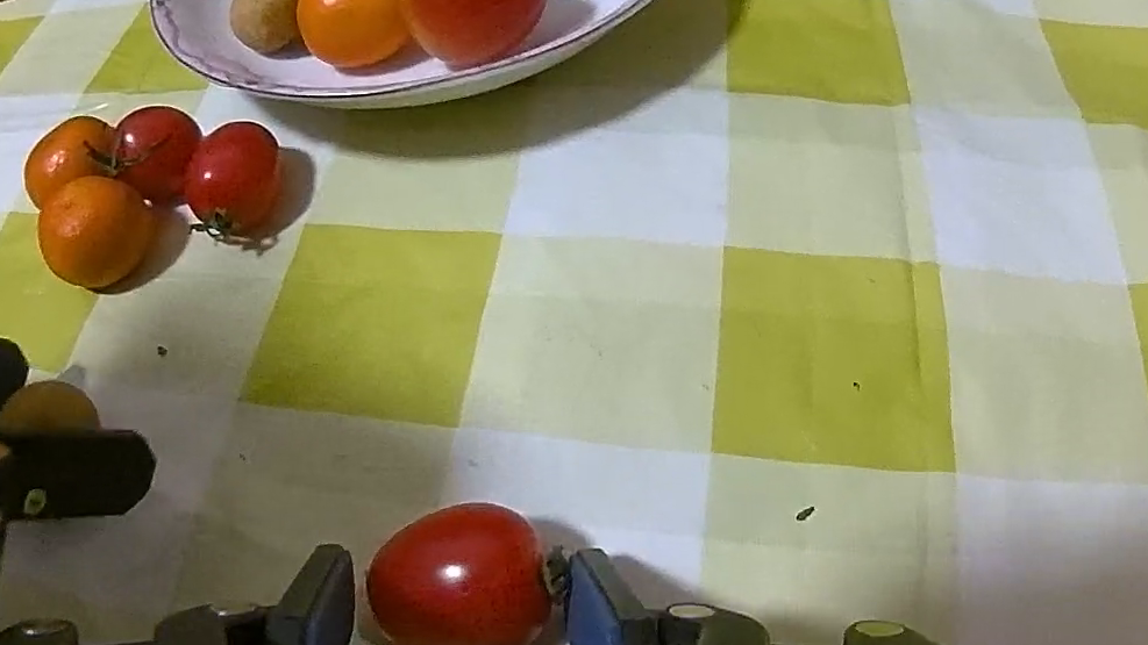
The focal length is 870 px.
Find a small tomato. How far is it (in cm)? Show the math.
Location: (458, 581)
Edge pixels: (368, 598), (545, 573)
Apparent size = sqrt((545 - 368)^2 + (598 - 573)^2) = 179 px
Physical size ≈ 2.9 cm
Distance from the camera = focal length * physical size / apparent size = 870 * 2.9 / 179 = 14.1 cm
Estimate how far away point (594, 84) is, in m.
0.24
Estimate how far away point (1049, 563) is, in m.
0.15
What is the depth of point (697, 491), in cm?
17.6
